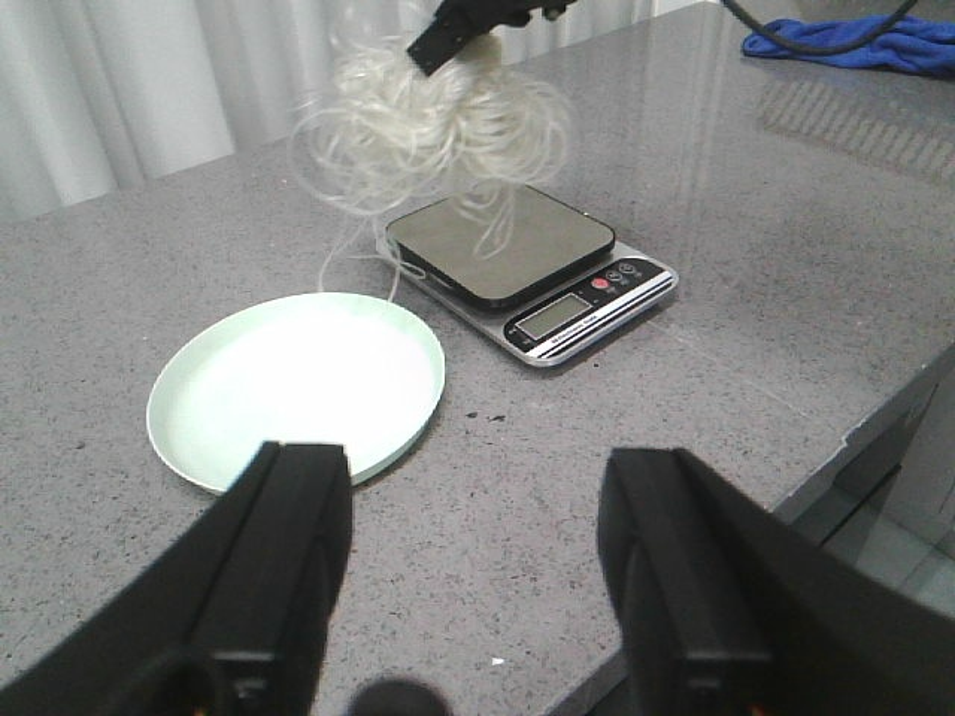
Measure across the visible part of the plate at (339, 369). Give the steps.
Physical span ≈ 18.0 cm
Opposite edges: (149, 400), (443, 381)
Apparent span = √((443 - 149)² + (400 - 381)²) = 295 px
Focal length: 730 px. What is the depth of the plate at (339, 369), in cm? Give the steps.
Depth = focal length · physical span / apparent span = 730 · 18.0 / 295 = 44.5 cm
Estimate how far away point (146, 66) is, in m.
0.706
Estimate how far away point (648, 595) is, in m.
0.089
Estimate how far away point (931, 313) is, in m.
0.516
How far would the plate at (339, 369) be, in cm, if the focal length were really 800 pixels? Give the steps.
Depth = focal length · physical span / apparent span = 800 · 18.0 / 295 = 48.8 cm
